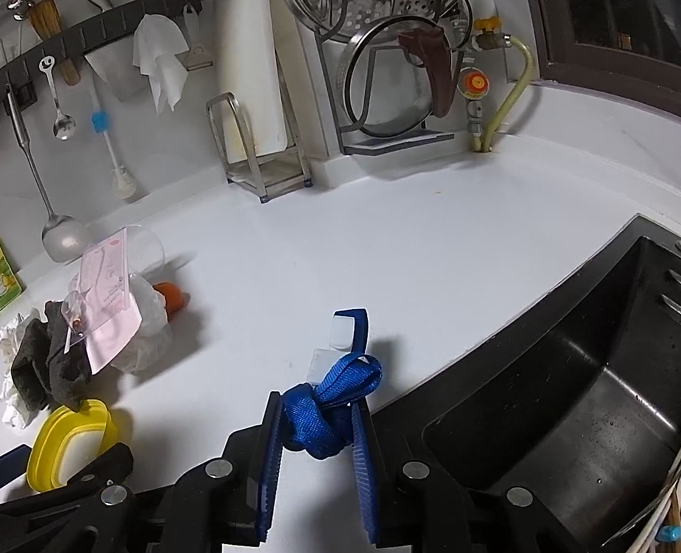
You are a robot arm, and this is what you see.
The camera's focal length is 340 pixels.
The distance from the camera to the black sink at (592, 392) comes out to 333 millimeters.
The depth of the knotted blue strap at (342, 385) is 107 millimeters.
The distance between the lens and the spot at pixel (355, 501) is 123 millimeters.
